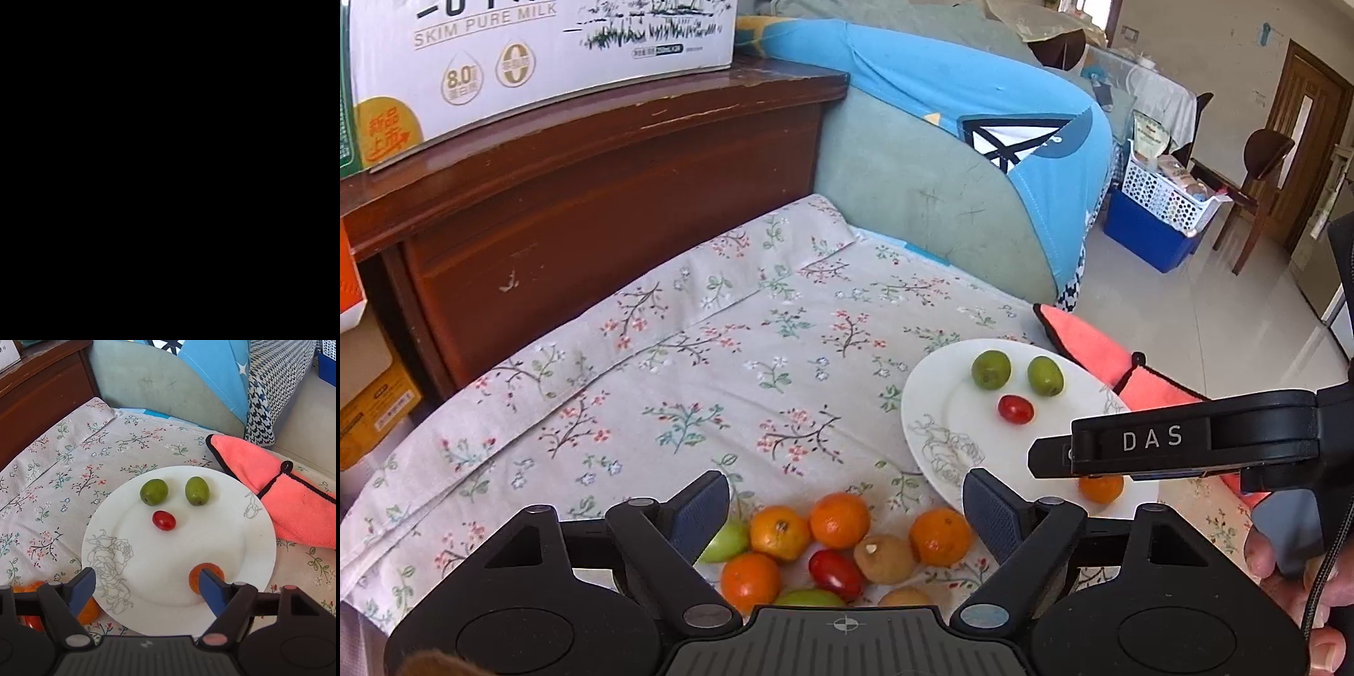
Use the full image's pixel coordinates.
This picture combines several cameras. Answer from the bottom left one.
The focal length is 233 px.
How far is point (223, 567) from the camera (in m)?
0.22
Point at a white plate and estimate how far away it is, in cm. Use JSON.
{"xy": [243, 551], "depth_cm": 22.2}
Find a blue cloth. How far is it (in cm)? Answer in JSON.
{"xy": [217, 357], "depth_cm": 25.9}
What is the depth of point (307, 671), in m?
0.04
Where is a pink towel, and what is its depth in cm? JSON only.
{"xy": [321, 507], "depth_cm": 19.9}
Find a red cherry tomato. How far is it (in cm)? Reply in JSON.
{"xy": [164, 520], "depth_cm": 25.0}
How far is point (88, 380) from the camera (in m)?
0.43
